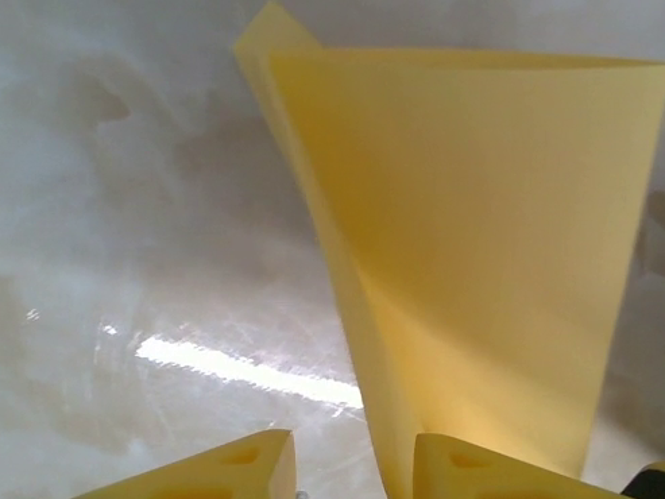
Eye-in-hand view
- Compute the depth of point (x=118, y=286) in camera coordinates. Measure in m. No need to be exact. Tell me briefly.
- Roughly 0.12 meters.
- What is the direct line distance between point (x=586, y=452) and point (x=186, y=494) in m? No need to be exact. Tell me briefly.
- roughly 0.12 meters
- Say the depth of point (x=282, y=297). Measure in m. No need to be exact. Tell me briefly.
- Maybe 0.13 meters.
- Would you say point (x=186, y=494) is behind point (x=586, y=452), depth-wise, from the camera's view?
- Nope.
